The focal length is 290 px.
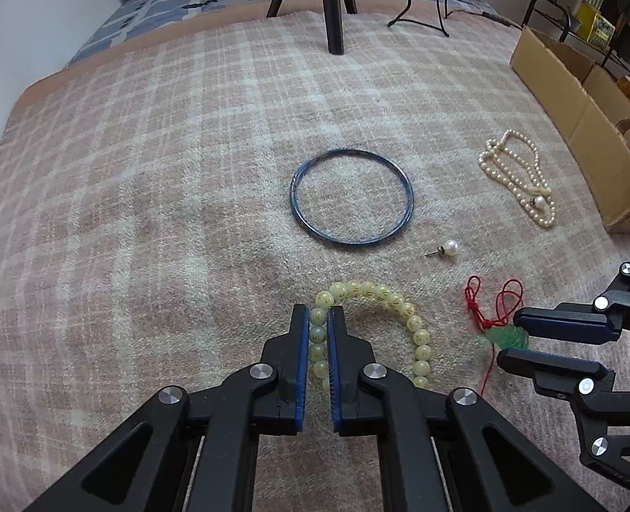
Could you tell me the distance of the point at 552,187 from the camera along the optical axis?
171mm

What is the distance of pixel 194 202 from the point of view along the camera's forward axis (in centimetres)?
16.1

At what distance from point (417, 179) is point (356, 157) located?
0.041m

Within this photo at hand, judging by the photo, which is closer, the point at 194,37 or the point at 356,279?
the point at 356,279

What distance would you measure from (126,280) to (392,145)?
7.30 inches

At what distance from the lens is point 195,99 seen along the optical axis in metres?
0.203

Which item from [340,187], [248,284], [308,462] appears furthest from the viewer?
[340,187]

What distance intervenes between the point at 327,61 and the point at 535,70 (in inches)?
9.44

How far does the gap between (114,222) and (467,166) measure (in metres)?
0.238

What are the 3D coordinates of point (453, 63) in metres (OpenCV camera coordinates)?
(0.150, -0.205, 0.239)

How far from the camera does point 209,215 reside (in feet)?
0.516

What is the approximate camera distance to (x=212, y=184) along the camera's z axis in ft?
0.544

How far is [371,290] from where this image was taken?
138mm

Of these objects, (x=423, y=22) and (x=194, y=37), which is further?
(x=423, y=22)

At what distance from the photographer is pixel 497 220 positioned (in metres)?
0.157

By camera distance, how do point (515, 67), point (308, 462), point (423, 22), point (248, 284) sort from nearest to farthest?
point (308, 462), point (248, 284), point (515, 67), point (423, 22)

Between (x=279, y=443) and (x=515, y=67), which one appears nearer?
(x=279, y=443)

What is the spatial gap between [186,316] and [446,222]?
15.0 centimetres

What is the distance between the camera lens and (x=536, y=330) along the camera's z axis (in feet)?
0.361

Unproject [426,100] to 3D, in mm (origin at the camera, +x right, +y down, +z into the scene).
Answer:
(93, -127, 204)

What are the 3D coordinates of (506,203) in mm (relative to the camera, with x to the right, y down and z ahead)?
(129, -34, 164)

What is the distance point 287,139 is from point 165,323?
5.29 inches

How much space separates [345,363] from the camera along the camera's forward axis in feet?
0.287
